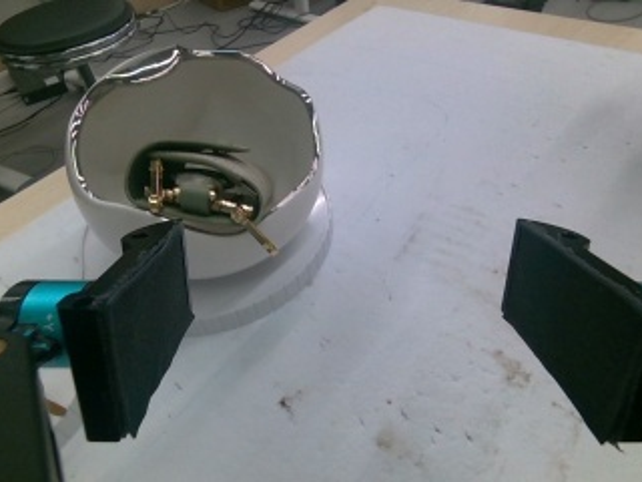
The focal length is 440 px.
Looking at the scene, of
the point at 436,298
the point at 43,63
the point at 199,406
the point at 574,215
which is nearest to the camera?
the point at 199,406

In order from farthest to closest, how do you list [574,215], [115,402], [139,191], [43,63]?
[43,63] > [574,215] > [139,191] > [115,402]

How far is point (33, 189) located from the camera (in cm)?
37.8

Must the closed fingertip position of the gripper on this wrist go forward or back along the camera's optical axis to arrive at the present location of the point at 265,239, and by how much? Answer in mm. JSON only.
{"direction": "forward", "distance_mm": 86}

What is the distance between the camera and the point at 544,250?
0.310 ft

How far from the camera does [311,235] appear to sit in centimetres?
27.7

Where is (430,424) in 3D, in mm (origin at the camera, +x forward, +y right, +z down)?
(206, 52, 87)

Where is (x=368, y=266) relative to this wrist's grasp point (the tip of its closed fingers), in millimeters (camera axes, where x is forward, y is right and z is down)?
(160, 23, 8)

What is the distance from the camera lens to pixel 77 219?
0.316m

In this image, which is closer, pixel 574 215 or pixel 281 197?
pixel 281 197

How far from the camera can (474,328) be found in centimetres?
24.0

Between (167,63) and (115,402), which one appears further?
(167,63)

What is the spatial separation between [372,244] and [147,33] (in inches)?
86.12

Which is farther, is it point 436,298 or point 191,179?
point 436,298

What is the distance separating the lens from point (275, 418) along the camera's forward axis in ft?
0.694

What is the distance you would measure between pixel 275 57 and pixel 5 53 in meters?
0.760

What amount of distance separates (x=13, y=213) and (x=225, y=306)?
243 mm

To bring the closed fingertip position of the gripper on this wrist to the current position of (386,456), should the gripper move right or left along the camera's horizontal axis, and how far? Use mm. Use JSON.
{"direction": "right", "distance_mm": 23}

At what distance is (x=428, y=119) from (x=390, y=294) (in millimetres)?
193

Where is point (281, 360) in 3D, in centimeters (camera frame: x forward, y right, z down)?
(23.3, -2.1, 6.4)

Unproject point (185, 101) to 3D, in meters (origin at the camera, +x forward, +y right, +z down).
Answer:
(0.260, -0.082, -0.084)

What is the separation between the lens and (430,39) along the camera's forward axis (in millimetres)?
496

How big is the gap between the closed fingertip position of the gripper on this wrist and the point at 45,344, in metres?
0.068

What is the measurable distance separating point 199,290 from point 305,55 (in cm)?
33.9

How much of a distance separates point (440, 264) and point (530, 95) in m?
0.230

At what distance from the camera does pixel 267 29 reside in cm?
198.7

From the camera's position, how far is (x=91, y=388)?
0.071 metres
